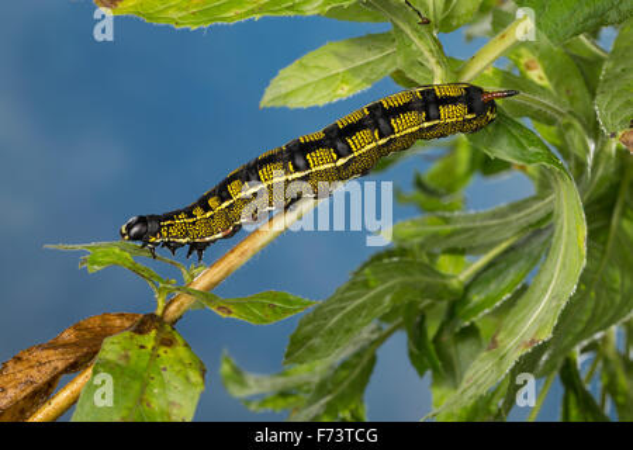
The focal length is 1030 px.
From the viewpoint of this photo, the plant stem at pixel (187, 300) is 17.8 cm away.
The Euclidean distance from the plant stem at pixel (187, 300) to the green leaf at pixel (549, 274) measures 6.6 cm.
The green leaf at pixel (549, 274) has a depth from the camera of 18.9 cm.
